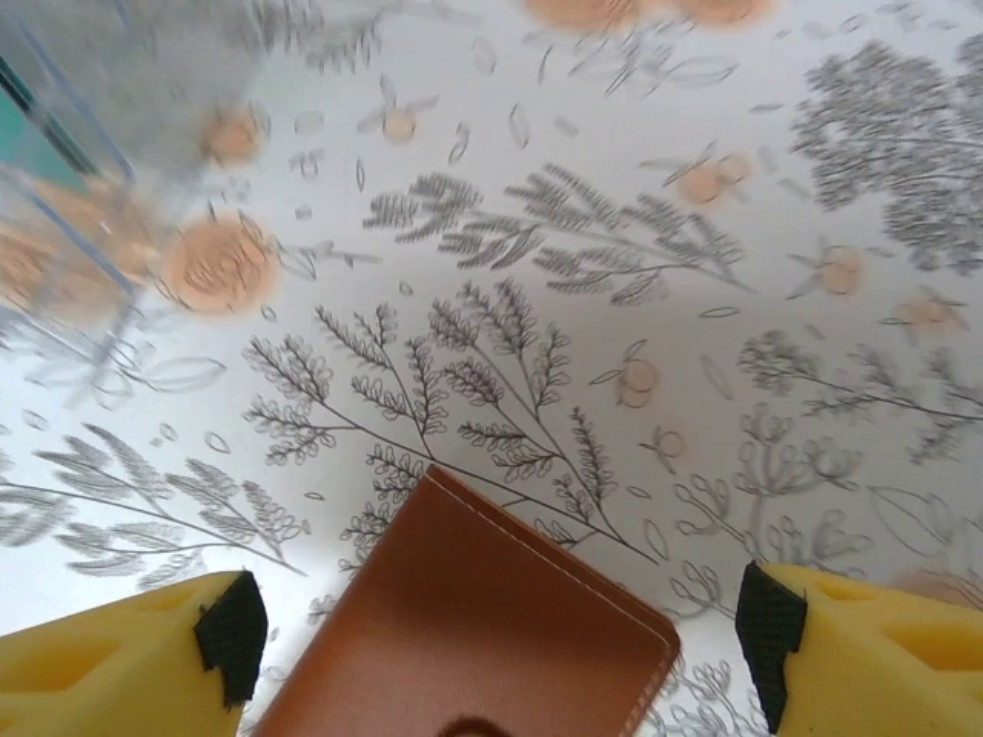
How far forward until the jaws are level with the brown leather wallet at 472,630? Approx. 3.1 centimetres.
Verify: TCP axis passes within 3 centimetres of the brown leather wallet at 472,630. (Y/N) N
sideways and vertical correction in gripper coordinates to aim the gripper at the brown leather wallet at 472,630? 0.6 centimetres to the left and 4.2 centimetres down.
